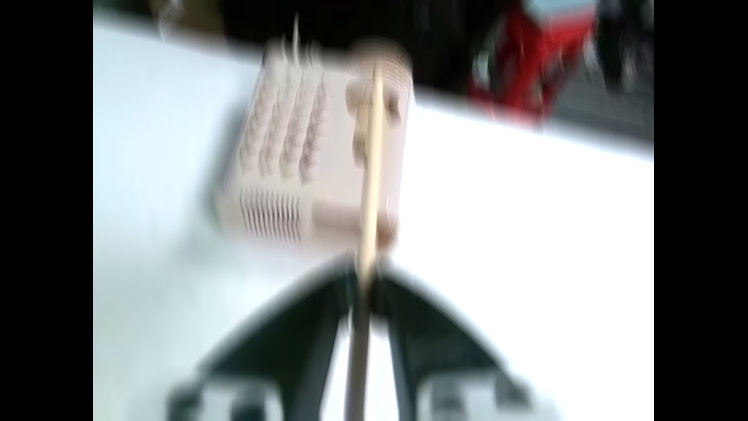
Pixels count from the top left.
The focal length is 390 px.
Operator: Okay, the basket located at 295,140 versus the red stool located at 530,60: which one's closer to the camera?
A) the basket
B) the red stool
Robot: A
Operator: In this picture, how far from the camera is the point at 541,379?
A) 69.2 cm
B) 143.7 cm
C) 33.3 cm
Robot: C
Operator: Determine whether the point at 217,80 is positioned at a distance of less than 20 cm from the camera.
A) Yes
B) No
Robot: B
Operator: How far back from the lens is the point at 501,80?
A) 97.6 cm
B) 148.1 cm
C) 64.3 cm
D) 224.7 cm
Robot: B
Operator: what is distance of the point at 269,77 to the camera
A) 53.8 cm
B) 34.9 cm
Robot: B
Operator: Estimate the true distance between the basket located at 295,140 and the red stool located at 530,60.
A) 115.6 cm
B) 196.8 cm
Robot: A
